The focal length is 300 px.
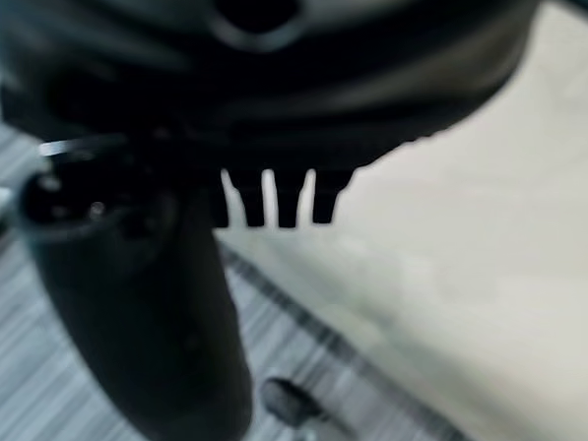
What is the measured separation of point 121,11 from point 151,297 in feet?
0.177

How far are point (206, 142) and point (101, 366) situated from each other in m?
0.063

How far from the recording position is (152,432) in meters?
0.085

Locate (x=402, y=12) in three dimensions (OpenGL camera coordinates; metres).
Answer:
(0.015, 0.029, -0.043)

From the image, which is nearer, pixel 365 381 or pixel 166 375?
pixel 166 375

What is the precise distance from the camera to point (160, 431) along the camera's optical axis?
8.4 centimetres

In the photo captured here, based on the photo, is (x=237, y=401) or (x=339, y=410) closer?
(x=237, y=401)

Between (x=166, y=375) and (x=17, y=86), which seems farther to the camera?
(x=166, y=375)

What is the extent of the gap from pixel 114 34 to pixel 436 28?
4.8 centimetres

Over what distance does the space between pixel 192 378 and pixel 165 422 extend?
0.057ft

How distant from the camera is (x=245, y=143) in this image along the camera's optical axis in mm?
61

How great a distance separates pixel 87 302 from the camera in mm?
64

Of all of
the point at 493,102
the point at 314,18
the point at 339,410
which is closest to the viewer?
the point at 314,18

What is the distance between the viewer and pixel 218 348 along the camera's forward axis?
82 millimetres

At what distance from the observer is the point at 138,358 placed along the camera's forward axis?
0.073 metres

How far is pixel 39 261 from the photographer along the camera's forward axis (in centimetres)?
6.0

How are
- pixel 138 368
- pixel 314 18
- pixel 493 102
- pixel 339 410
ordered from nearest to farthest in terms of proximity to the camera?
1. pixel 314 18
2. pixel 138 368
3. pixel 493 102
4. pixel 339 410

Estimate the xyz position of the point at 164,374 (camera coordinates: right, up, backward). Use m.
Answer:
(-0.034, -0.041, -0.076)

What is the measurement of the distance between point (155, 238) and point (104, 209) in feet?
0.040

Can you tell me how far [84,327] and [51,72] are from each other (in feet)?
0.176

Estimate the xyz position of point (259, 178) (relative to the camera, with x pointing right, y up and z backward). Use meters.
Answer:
(-0.012, 0.014, -0.103)

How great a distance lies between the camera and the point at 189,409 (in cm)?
8.3

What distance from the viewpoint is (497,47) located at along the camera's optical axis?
0.165ft
